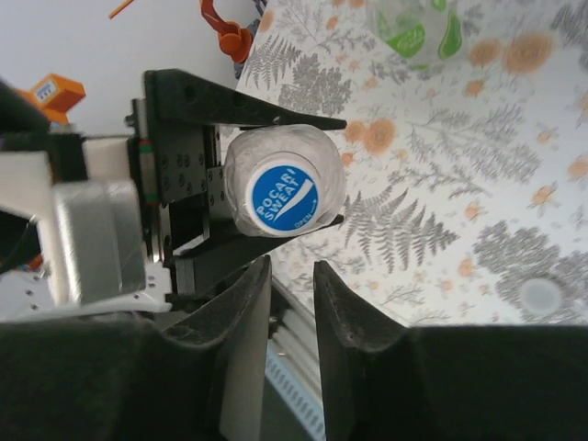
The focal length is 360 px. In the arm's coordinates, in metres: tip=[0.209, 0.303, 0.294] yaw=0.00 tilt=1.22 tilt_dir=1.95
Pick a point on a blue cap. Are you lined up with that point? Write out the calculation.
Blue cap: pixel (286, 197)
Spot straight below the gripper: (503, 279)
Gap right in the picture ~ 0.017 m (measured in the arm's xy plane; from this camera angle, the point appears left of the landing spot)
Gap up in the picture ~ 0.022 m
Picture right, in the arm's axes = (cos(yaw), sin(yaw)) = (cos(0.00), sin(0.00)) = (1.000, 0.000)
Picture up, in the arm's axes = (-sin(yaw), cos(yaw)) = (0.000, 1.000)
Move = gap right * picture right + gap up * picture up = 0.017 * (1.000, 0.000) + 0.022 * (0.000, 1.000) = (0.017, 0.022) m
New position = tip + move = (0.209, 0.303) + (0.017, 0.022) = (0.226, 0.325) m
Distance to move = sqrt(0.017**2 + 0.022**2) = 0.028 m
Lined up (within 0.02 m)? 0.028 >= 0.02, so no
